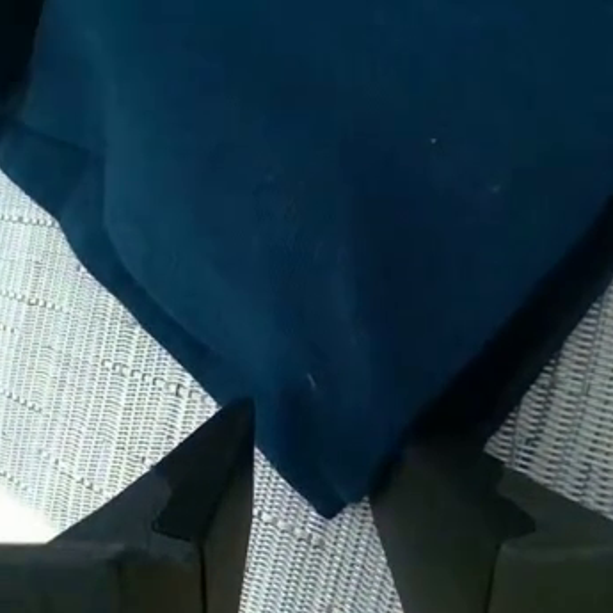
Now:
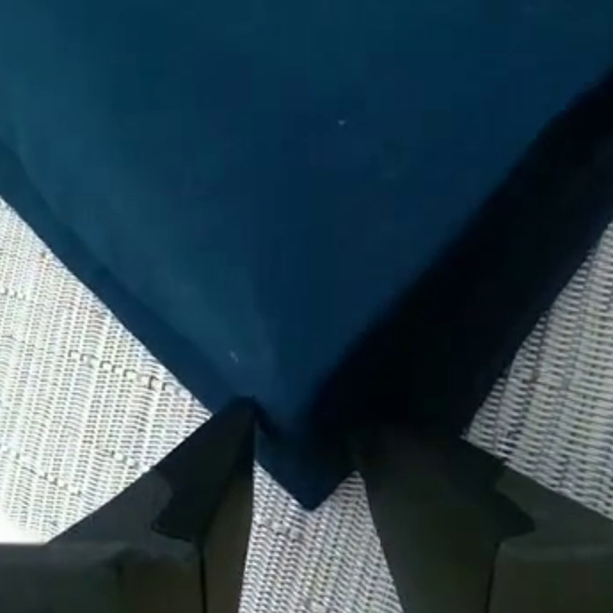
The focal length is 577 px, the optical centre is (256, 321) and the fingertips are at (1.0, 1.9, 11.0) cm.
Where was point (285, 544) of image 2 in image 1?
[306, 550]
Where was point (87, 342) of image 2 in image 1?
[119, 351]
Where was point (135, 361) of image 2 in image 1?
[163, 370]
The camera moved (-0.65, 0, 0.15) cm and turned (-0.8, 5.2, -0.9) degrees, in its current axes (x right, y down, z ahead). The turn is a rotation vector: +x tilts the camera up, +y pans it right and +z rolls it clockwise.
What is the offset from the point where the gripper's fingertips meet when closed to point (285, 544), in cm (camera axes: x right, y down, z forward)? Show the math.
Match in image 1: (306, 550)
Lens distortion: small
Corrected for the turn = (306, 550) rotated by (0.8, -5.2, 0.9) degrees = (250, 540)
Shift in x = 250 − 285 = -35 px
Pixels from centre = 250 − 256 = -6 px
Depth = (focal length × move right − pixels from centre × move ahead) ÷ shift = (577 × (-0.65) − (-6) × 0.15) ÷ (-35) = (-375.05 − (-0.9)) ÷ (-35) = -374.15 ÷ (-35) = 10.7 cm
Right of the camera = (x − centre x) × depth ÷ focal length = (285 − 256) × 10.7 ÷ 577 = 0.5 cm
Down from the camera = (y − centre y) × depth ÷ focal length = (544 − 321) × 10.7 ÷ 577 = 4.1 cm
Offset = (right, down, depth) − fingertips = (0.5, 4.1, 10.7) − (1.0, 1.9, 11.0) = (-0.5, 2.2, -0.3) cm
Would the fingertips close on that exact spot? no
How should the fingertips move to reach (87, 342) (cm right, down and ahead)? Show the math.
Match in image 1: (119, 351)
Lens distortion: small
Corrected for the turn = (119, 351) rotated by (0.8, -5.2, 0.9) degrees = (62, 341)
Shift in x = 62 − 87 = -25 px
Pixels from centre = 62 − 256 = -194 px
Depth = (focal length × move right − pixels from centre × move ahead) ÷ shift = (577 × (-0.65) − (-194) × 0.15) ÷ (-25) = (-375.05 − (-29.1)) ÷ (-25) = -345.95 ÷ (-25) = 13.8 cm
Right of the camera = (x − centre x) × depth ÷ focal length = (87 − 256) × 13.8 ÷ 577 = -4.0 cm
Down from the camera = (y − centre y) × depth ÷ focal length = (342 − 321) × 13.8 ÷ 577 = 0.5 cm
Offset = (right, down, depth) − fingertips = (-4.0, 0.5, 13.8) − (1.0, 1.9, 11.0) = (-5.0, -1.4, 2.8) cm
Would the fingertips close on that exact spot? no
